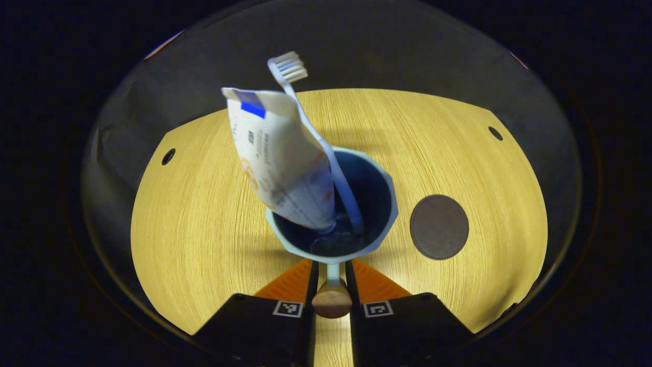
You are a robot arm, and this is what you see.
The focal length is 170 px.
**Which sits in front relative to the camera, the spot at x=421, y=215 or the spot at x=418, y=268?**
the spot at x=418, y=268

**What's the depth of the spot at x=419, y=87 in this frame in centimetres?**
around 28.8cm

**Compared with the spot at x=341, y=79, is the spot at x=422, y=243 farther from the camera?**
no

**The spot at x=452, y=185 is how far from the camera in centimetres?**
around 23.3cm

**Give me the range from the camera to the spot at x=349, y=285. [centimetres]**
around 9.0cm

**Determine the distance from the spot at x=421, y=215 to the spot at x=341, y=79. [centimetres]**
around 33.7cm

